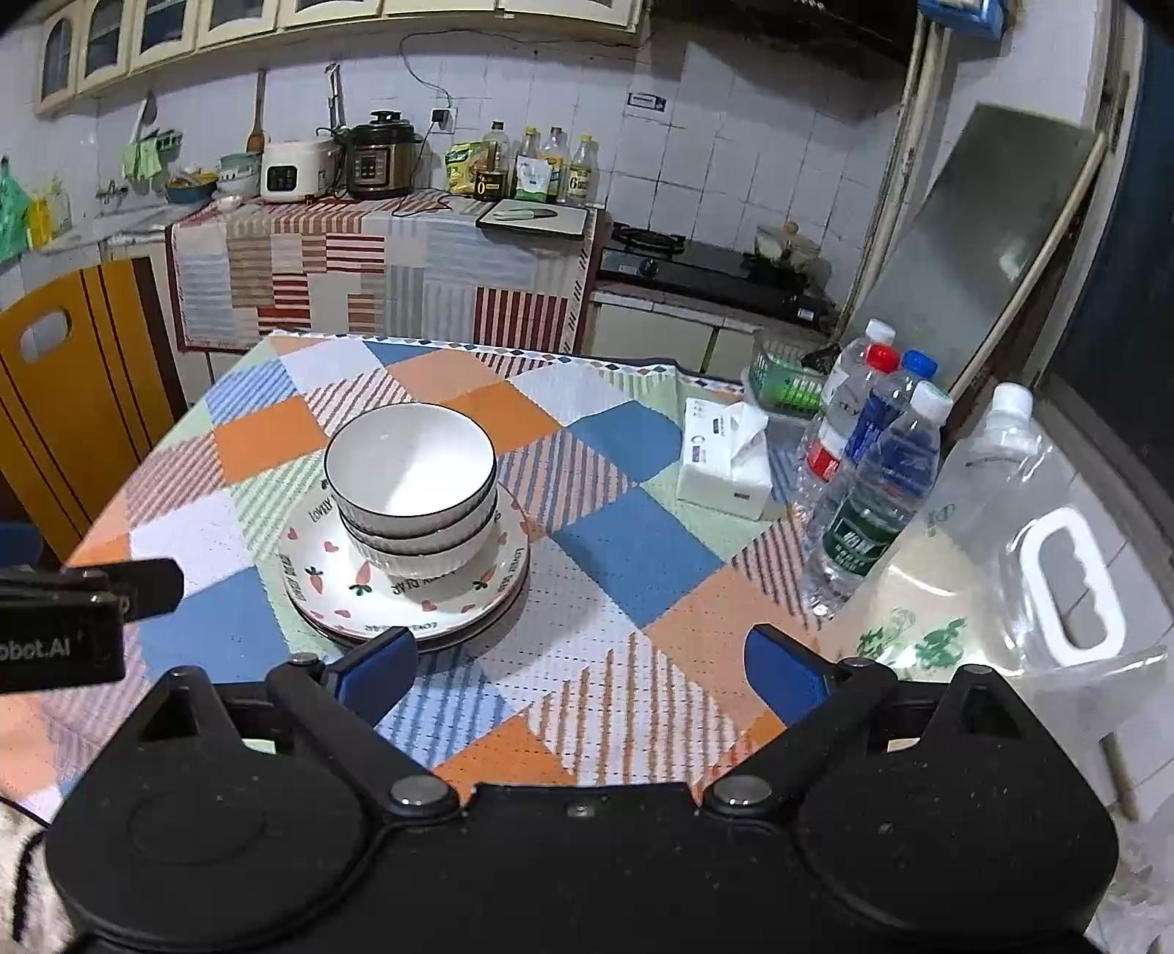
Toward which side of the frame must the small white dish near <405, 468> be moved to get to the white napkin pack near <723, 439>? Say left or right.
right
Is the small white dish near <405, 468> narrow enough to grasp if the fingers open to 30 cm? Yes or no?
yes
